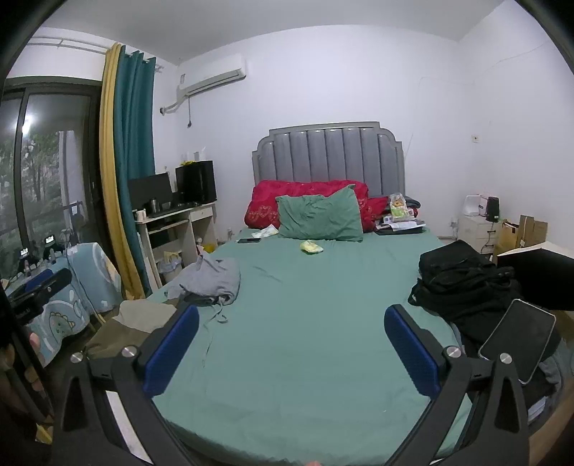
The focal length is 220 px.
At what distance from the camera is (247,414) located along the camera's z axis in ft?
1.191

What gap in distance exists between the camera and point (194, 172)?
6.897 feet

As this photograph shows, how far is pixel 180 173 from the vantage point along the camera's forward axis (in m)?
2.188

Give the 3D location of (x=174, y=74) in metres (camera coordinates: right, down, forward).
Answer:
(-1.523, -2.210, 2.018)

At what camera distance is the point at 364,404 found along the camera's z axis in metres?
0.359

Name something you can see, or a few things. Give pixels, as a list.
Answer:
- tablet [516,338]

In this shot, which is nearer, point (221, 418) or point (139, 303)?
point (221, 418)

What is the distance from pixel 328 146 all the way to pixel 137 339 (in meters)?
2.088

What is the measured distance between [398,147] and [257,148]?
1.439 metres

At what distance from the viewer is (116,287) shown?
3.267 feet

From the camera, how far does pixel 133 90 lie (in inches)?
55.60

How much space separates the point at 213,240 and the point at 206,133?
1277 millimetres

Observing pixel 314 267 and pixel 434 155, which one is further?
pixel 434 155

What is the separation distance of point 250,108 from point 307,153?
83.0cm

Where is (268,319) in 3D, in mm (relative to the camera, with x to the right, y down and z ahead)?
(-66, 273, 710)

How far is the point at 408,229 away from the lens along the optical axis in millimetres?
1369

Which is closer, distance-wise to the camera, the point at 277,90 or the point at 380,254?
the point at 380,254

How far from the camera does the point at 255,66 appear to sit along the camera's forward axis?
190.0 centimetres
